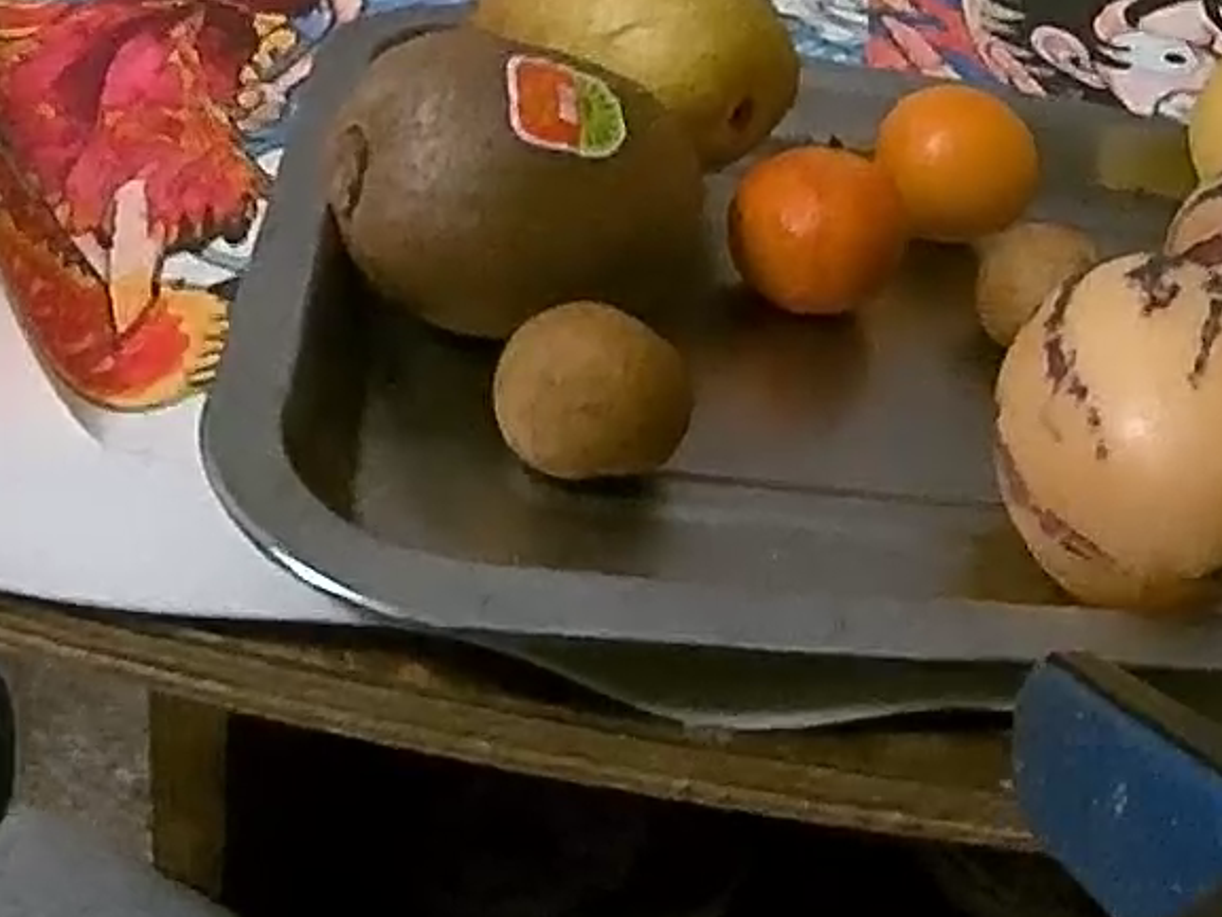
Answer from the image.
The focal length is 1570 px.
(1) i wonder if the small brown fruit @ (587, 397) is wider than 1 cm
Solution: yes
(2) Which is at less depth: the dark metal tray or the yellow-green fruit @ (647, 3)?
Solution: dark metal tray
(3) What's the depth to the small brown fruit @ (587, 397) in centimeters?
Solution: 22.8
